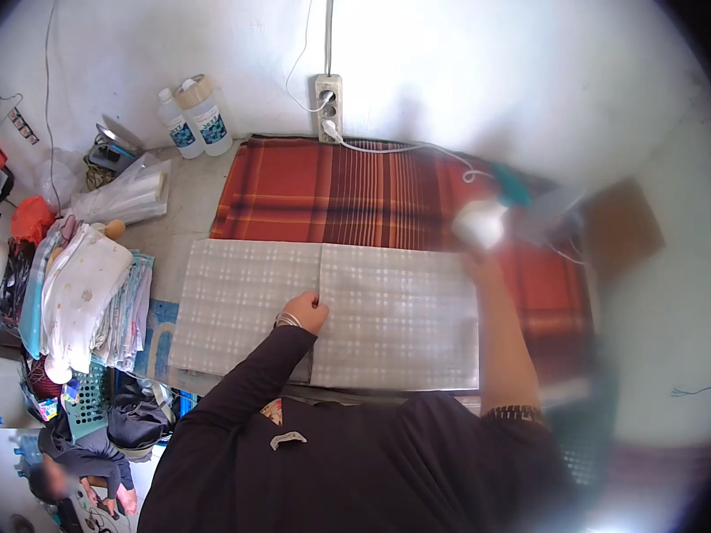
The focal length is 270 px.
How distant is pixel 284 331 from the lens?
40.0cm

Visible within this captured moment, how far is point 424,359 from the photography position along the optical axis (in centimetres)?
47.9

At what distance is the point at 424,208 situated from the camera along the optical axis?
0.62 meters

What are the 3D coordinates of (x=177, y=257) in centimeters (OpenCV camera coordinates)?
(-40.8, -2.5, 53.4)

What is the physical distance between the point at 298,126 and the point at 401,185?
12.25 inches

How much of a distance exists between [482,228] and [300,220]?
1.246 feet

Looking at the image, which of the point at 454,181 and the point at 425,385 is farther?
the point at 454,181

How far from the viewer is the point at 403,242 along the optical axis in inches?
22.96

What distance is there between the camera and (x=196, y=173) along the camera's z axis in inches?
24.86

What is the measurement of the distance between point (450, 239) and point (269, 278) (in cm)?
39.9

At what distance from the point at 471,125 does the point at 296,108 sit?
17.70 inches

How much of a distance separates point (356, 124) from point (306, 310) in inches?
19.29

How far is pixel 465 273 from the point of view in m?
0.54

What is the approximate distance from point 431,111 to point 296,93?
1.086 feet

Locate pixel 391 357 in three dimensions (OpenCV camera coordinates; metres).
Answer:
(0.068, 0.166, 0.480)

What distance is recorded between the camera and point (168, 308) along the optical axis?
1.623 ft

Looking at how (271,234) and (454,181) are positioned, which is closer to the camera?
(271,234)

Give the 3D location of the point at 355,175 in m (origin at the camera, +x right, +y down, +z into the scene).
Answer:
(0.002, -0.219, 0.635)

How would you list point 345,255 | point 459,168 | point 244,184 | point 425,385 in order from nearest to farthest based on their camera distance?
point 425,385 < point 345,255 < point 244,184 < point 459,168

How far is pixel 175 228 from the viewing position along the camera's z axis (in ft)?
1.83

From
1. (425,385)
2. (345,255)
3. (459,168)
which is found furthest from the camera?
(459,168)

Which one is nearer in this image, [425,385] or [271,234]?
[425,385]

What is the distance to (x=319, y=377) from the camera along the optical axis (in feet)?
1.48
